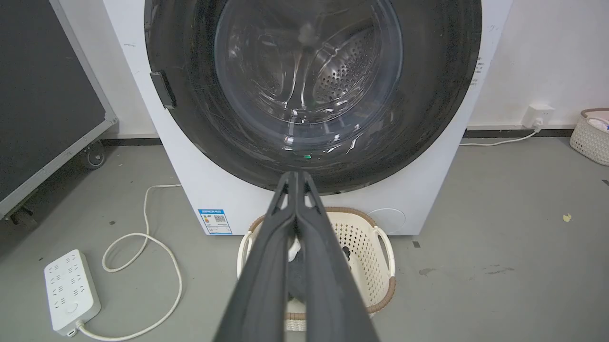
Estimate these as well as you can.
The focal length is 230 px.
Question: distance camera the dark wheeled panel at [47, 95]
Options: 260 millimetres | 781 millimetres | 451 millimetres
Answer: 781 millimetres

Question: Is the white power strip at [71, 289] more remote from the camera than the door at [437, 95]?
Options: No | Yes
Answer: Yes

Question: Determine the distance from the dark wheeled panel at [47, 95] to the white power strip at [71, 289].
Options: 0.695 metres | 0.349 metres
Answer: 0.695 metres

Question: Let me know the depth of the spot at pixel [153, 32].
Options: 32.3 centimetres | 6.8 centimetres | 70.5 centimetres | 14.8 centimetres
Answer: 32.3 centimetres

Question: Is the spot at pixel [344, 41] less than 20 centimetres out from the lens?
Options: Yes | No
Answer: No

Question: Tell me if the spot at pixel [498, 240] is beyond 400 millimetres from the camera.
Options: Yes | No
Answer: Yes

